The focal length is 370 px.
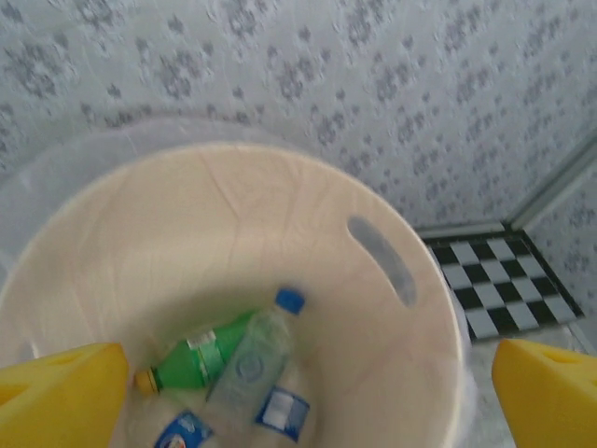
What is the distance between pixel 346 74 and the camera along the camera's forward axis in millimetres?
393

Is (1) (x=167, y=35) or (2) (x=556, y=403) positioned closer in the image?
(2) (x=556, y=403)

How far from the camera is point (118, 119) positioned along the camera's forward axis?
1.186 feet

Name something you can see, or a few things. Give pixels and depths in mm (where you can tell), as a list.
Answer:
- clear blue-labelled bottle (248,369)
- bin (187,224): 330 mm

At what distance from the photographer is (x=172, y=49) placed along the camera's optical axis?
32.2cm

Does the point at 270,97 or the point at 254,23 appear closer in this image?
the point at 254,23

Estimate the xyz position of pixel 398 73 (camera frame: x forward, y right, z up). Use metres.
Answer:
(0.410, 0.108, 0.170)

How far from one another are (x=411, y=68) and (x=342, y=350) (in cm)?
31.8

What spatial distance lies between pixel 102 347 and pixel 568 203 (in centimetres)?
81.0

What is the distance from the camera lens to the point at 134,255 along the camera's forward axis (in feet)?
1.009

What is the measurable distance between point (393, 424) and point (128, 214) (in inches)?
9.91

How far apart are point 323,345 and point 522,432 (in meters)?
0.351

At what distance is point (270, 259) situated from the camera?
1.289ft

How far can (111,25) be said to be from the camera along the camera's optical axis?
0.295 meters

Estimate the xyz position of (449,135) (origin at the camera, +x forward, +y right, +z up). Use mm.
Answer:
(519, 208, 126)

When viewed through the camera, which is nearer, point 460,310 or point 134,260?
point 460,310

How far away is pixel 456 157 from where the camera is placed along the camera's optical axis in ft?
1.849

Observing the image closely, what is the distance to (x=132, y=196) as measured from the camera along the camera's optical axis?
0.879 ft
